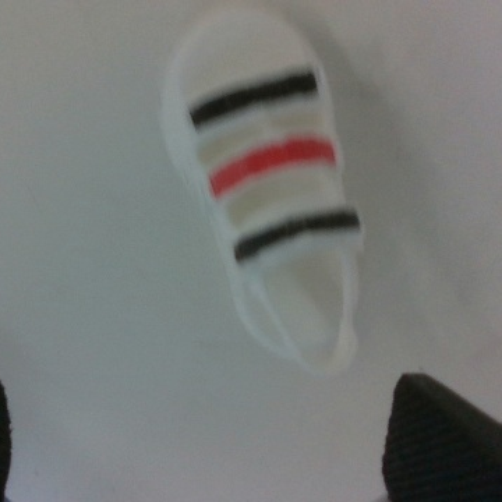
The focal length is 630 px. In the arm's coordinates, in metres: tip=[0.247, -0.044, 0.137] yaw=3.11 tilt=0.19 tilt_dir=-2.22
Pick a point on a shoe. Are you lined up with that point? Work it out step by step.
Shoe: at (272, 181)
Spot straight below the gripper: (147, 275)
Gap right in the picture: about 0.035 m
Gap up in the picture: about 0.039 m
Picture right, in the arm's axes = (cos(yaw), sin(yaw)) = (cos(3.11), sin(3.11)) = (-1.000, 0.032)
Picture up, in the arm's axes = (-sin(yaw), cos(yaw)) = (-0.032, -1.000)
Move = gap right * picture right + gap up * picture up = 0.035 * (-1.000, 0.032) + 0.039 * (-0.032, -1.000) = (-0.036, -0.038) m
Goal = tip + move = (0.247, -0.044) + (-0.036, -0.038) = (0.211, -0.082) m
Length of the move = sqrt((-0.036)^2 + (-0.038)^2) = 0.052 m
Lined up (within 0.02 m)? 0.052 >= 0.02, so no
